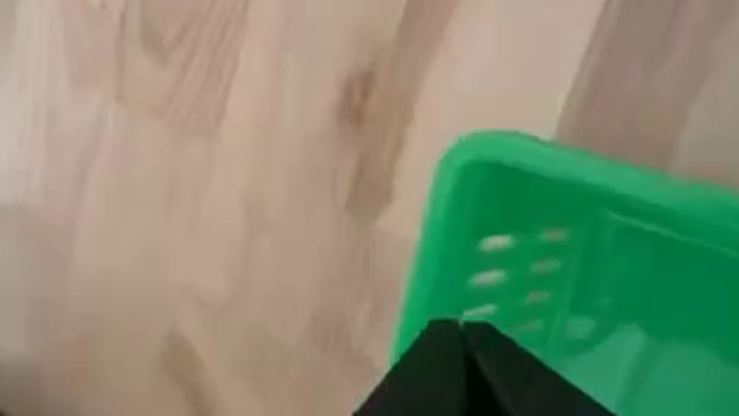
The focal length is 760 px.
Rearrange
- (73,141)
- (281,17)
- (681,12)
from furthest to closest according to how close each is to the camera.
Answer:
(73,141) > (281,17) > (681,12)

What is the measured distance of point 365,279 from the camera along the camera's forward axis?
21.5cm

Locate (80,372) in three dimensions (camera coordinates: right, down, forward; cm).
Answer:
(-10.4, 5.9, 27.5)

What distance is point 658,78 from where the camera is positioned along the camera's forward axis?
17.2 centimetres

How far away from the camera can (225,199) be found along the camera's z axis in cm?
23.5

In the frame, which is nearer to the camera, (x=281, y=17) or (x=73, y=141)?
(x=281, y=17)

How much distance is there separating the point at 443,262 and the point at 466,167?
18mm

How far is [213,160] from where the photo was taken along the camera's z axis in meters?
0.236

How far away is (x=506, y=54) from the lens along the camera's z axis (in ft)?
0.619

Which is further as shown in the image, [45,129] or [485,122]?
[45,129]

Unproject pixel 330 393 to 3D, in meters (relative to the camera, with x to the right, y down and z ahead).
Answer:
(-0.011, 0.055, 0.225)

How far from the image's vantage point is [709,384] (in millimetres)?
173

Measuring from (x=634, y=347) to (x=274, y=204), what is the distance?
0.357ft

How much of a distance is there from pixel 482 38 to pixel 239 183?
87 millimetres

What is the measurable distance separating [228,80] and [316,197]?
0.046m

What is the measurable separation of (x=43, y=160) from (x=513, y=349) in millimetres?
227

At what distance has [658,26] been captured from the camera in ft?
0.561

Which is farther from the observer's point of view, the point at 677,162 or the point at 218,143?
the point at 218,143

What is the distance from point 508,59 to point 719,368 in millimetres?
89

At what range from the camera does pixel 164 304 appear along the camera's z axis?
0.252 metres

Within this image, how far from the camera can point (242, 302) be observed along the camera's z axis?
23.7 cm

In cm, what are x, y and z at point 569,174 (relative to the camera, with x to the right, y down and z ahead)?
(3.6, -0.6, 13.4)

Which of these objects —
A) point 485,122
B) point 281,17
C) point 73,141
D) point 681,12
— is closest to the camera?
point 681,12
